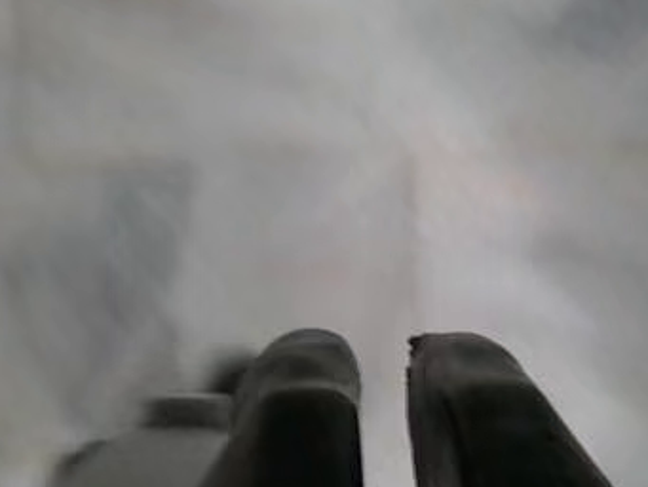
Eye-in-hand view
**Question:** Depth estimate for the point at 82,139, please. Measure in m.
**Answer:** Its depth is about 0.652 m.

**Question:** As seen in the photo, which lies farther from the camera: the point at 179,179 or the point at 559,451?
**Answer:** The farther one is the point at 179,179.

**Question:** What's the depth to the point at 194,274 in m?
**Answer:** I'd say 0.648 m.

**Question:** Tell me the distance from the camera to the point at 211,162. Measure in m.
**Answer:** I'd estimate 0.650 m.

